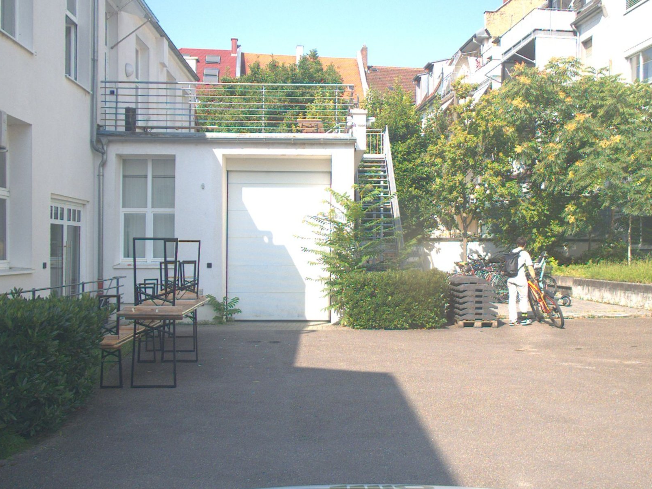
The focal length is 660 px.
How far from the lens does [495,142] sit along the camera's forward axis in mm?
21106

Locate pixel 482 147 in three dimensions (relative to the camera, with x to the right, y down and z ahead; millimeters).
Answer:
(5602, -3293, 23343)

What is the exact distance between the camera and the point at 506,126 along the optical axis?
846 inches

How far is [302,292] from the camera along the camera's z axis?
15.5 m

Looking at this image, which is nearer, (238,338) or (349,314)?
(238,338)

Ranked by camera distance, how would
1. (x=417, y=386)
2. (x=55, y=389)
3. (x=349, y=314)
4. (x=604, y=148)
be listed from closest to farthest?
(x=55, y=389), (x=417, y=386), (x=349, y=314), (x=604, y=148)

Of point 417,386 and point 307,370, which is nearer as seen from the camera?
point 417,386

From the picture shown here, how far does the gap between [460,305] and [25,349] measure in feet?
32.3

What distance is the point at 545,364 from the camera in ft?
29.5

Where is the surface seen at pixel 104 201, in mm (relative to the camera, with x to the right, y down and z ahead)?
(-4886, -895, 14709)

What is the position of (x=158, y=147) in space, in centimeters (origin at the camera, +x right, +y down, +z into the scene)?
(-373, -206, 1480)

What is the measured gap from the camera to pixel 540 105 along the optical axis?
21.9m

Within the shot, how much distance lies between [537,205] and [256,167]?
10255 millimetres

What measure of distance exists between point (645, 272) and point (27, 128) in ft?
46.6

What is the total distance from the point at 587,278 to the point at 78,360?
1585 cm

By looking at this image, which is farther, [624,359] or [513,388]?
[624,359]

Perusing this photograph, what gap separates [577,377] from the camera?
8.00 meters

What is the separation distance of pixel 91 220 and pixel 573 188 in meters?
14.1

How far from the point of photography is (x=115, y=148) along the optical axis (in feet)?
48.4

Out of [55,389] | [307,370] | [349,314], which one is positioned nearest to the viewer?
[55,389]

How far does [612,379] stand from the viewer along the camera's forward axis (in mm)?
7917

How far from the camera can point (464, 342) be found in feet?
36.2

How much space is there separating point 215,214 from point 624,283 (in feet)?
34.1
